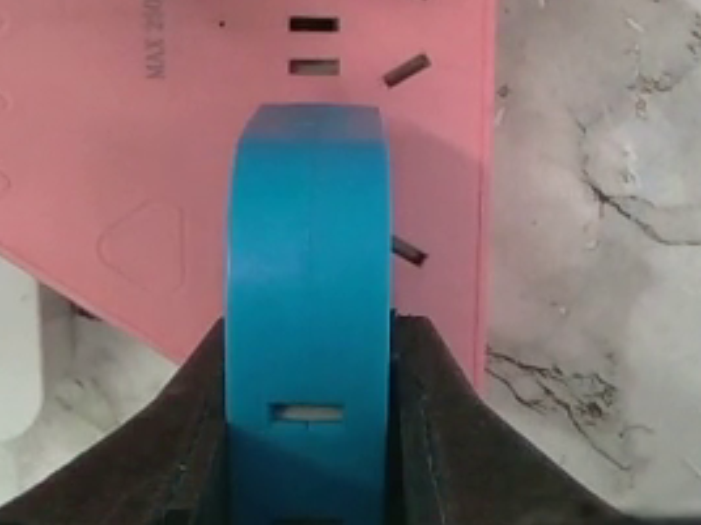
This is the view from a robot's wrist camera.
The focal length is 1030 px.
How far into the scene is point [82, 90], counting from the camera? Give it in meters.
0.15 meters
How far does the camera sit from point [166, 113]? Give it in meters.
0.15 meters
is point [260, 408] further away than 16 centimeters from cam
no
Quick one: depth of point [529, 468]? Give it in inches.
4 inches
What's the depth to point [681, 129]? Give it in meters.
0.18 meters
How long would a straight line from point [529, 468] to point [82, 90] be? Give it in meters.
0.09 meters
